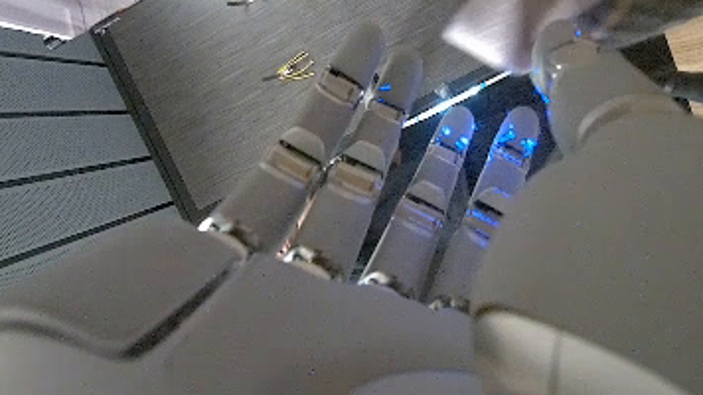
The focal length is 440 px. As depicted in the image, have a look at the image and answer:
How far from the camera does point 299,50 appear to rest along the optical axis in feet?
5.761

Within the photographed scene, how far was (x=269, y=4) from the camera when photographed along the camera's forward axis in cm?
175.4

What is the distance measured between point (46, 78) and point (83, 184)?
38.7 cm

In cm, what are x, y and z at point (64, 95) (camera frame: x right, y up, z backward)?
(-101.2, 34.3, -175.2)

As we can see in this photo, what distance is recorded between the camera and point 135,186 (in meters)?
1.840

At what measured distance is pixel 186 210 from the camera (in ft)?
6.422

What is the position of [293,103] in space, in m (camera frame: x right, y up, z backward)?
(-0.219, 0.349, -1.801)

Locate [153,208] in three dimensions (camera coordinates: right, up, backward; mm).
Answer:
(-753, -35, -1858)

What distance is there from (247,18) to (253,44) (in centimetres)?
9.2

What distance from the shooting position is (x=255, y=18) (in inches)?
70.10

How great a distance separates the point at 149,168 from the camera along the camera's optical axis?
1.935 m

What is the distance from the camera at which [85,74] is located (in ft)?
6.144

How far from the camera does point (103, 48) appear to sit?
1.988m

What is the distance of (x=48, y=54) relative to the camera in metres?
1.762

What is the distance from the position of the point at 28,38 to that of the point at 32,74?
0.461 feet
